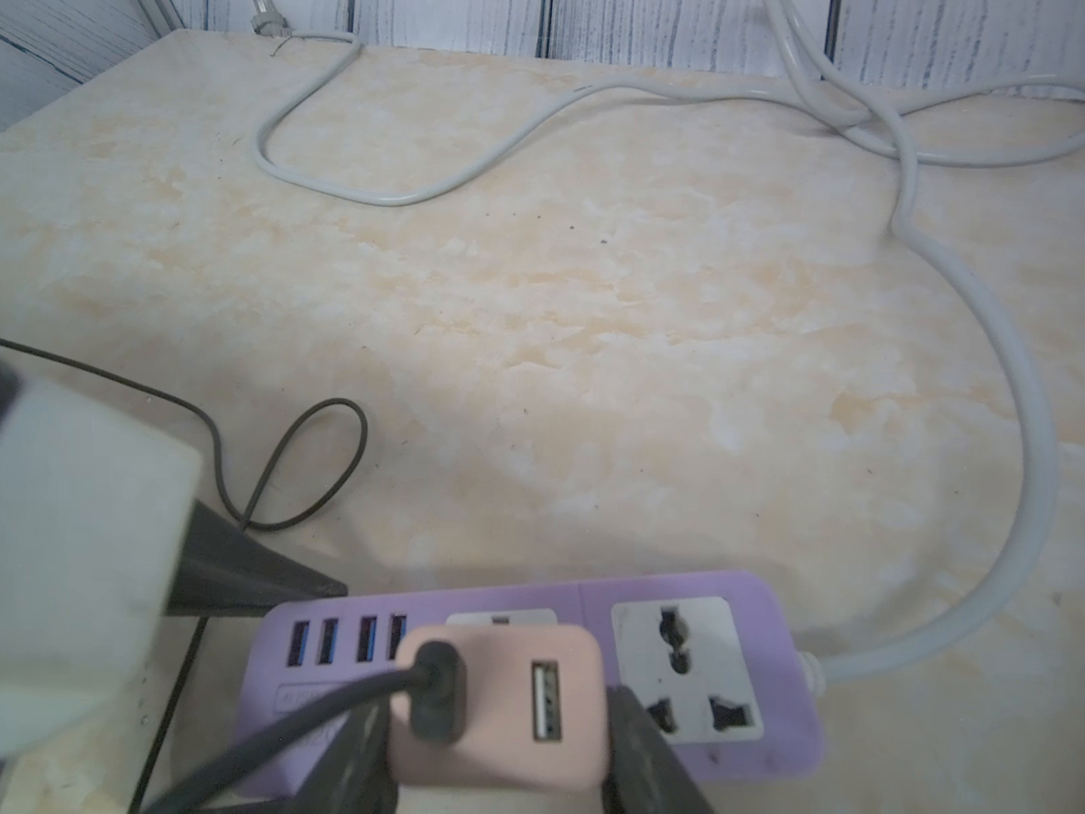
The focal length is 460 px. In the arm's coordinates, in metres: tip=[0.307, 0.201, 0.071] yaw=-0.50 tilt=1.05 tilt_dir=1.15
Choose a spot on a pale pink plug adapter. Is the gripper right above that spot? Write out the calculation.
Pale pink plug adapter: at (533, 741)
Spot straight below the gripper: (500, 687)
Gap right in the picture ≈ 0.008 m
Gap up in the picture ≈ -0.010 m
Picture right, in the arm's axes = (cos(yaw), sin(yaw)) = (cos(-0.50), sin(-0.50)) = (0.878, -0.479)
Picture up, in the arm's axes = (-sin(yaw), cos(yaw)) = (0.479, 0.878)
Move = gap right × picture right + gap up × picture up = 0.008 × (0.878, -0.479) + (-0.010) × (0.479, 0.878) = (0.002, -0.013) m
Target = tip + move = (0.307, 0.201) + (0.002, -0.013) = (0.309, 0.188) m
Distance to move = √(0.002² + (-0.013)²) = 0.013 m
Lined up (within 0.02 m)? 0.013 < 0.02, so yes
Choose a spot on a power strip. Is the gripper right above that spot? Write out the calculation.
Power strip: at (691, 634)
Spot straight below the gripper: (500, 687)
Gap right in the picture ≈ 0.047 m
Gap up in the picture ≈ 0.013 m
Picture right, in the arm's axes = (cos(yaw), sin(yaw)) = (cos(-0.50), sin(-0.50)) = (0.878, -0.479)
Picture up, in the arm's axes = (-sin(yaw), cos(yaw)) = (0.479, 0.878)
Move = gap right × picture right + gap up × picture up = 0.047 × (0.878, -0.479) + 0.013 × (0.479, 0.878) = (0.047, -0.011) m
Target = tip + move = (0.307, 0.201) + (0.047, -0.011) = (0.354, 0.190) m
Distance to move = √(0.047² + (-0.011)²) = 0.048 m
Lined up (within 0.02 m)? 0.048 ≥ 0.02, so no
